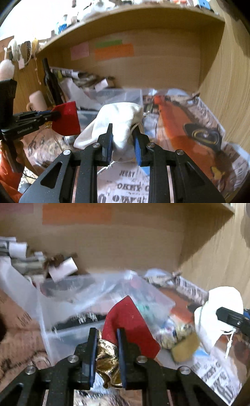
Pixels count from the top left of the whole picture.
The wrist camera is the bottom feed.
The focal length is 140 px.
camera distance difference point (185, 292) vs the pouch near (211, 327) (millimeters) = 369
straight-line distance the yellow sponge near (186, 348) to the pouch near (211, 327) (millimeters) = 100
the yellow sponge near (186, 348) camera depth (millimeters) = 236
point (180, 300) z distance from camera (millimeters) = 455
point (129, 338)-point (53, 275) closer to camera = point (129, 338)
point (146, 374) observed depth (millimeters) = 68
